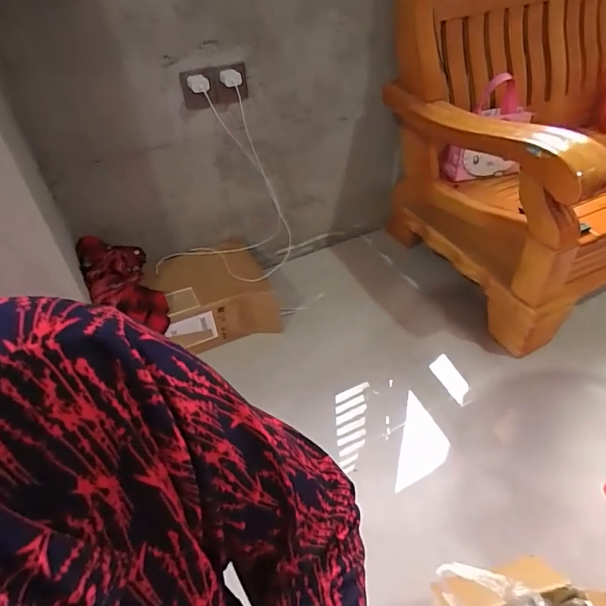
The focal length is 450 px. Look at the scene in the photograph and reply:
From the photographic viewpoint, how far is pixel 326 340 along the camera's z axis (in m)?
1.466

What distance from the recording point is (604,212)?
4.102 ft

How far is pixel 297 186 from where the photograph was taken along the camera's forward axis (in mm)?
1487

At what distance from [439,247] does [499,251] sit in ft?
0.721

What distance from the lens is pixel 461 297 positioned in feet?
4.692

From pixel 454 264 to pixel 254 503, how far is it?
50.45 inches

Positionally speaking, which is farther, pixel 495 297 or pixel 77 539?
pixel 495 297

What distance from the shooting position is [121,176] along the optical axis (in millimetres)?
1119

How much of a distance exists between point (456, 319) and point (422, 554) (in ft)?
2.424

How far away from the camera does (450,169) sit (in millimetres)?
1495

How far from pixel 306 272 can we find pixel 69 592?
4.689 ft

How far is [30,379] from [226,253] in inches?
49.88

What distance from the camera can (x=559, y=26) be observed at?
2033 millimetres

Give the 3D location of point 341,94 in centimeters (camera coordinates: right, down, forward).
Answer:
(12.2, -66.1, 142.0)

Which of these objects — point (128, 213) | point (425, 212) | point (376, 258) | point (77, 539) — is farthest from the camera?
point (376, 258)

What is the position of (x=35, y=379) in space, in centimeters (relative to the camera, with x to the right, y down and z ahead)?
(-9.6, 2.8, 16.0)

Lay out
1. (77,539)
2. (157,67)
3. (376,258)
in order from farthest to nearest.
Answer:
(376,258) > (157,67) > (77,539)

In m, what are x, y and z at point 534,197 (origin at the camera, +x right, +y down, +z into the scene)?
(0.572, -0.261, 1.103)

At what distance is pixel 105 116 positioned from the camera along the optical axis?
100.5 centimetres

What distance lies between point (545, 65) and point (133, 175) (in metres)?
2.058

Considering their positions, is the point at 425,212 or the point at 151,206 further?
the point at 425,212

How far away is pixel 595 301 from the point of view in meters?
1.868

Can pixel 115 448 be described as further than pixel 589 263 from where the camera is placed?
No
